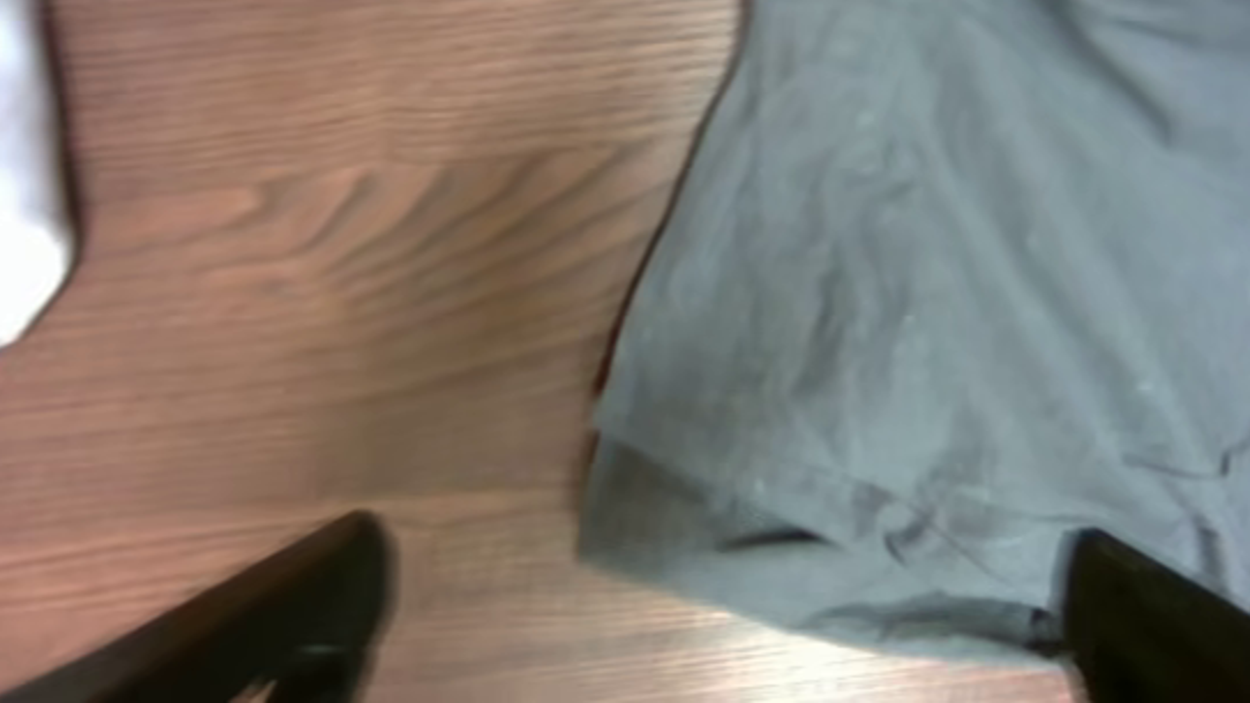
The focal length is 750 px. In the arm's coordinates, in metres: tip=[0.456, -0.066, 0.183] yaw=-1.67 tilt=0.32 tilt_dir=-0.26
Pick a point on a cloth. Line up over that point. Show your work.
Cloth: at (1045, 300)
Going straight down, the gripper lands at: (699, 309)
Error right in the picture ≈ 0.133 m
Error up in the picture ≈ 0.004 m
Picture right, in the arm's axes = (cos(yaw), sin(yaw)) = (cos(-1.67), sin(-1.67)) = (-0.099, -0.995)
Picture up, in the arm's axes = (-sin(yaw), cos(yaw)) = (0.995, -0.099)
Move = error right * picture right + error up * picture up = 0.133 * (-0.099, -0.995) + 0.004 * (0.995, -0.099) = (-0.009, -0.133) m
New position = tip + move = (0.456, -0.066) + (-0.009, -0.133) = (0.447, -0.199) m
Length of the move = sqrt((-0.009)^2 + (-0.133)^2) = 0.133 m
Already lined up (within 0.02 m)? 0.133 >= 0.02, so no
